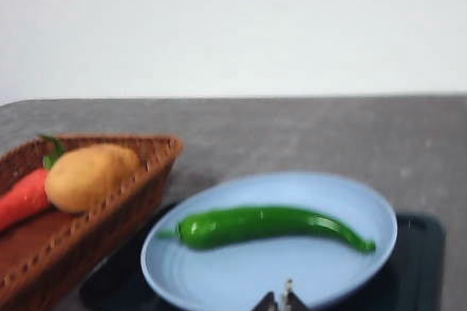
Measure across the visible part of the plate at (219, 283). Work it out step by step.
Physical size ≈ 19.3 cm
Edges: (140, 263), (397, 226)
Apparent size = √((397 − 140)² + (263 − 226)²) = 260 px
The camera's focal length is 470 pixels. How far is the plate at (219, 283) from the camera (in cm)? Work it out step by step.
Depth = focal length × physical size / apparent size = 470 × 19.3 / 260 = 34.9 cm
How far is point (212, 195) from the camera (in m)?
0.441
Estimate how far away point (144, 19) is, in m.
0.801
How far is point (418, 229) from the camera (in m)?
0.405
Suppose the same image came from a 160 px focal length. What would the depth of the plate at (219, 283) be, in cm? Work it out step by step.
Depth = focal length × physical size / apparent size = 160 × 19.3 / 260 = 11.9 cm
